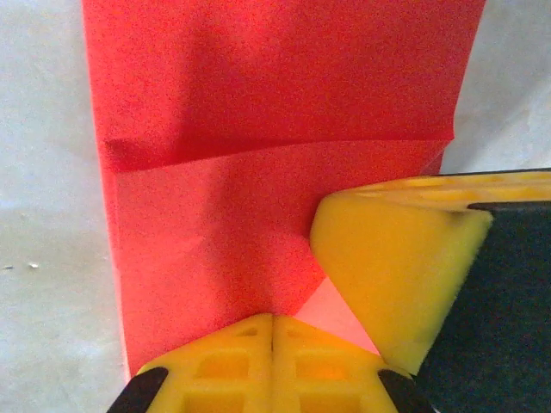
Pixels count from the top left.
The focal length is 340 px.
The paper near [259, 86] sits 0.06 meters from the gripper's fingertips.
